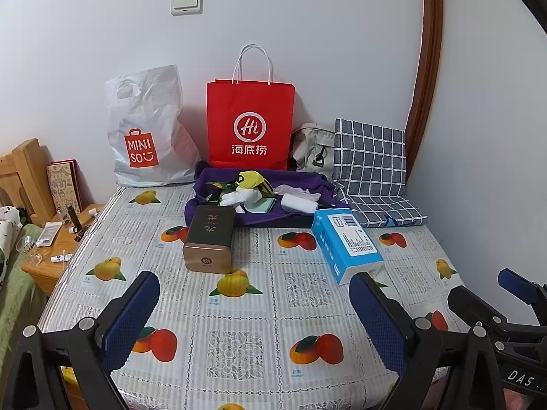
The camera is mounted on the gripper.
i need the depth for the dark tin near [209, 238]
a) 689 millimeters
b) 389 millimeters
b)
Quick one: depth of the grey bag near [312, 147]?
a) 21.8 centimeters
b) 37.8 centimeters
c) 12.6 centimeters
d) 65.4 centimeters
d)
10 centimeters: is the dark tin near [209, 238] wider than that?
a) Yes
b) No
b)
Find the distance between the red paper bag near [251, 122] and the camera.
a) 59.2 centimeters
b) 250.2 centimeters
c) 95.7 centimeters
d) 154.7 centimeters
a)
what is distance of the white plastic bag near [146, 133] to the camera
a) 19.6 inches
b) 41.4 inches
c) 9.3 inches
a)
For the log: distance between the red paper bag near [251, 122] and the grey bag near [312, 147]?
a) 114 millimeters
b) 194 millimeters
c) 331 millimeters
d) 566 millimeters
b)
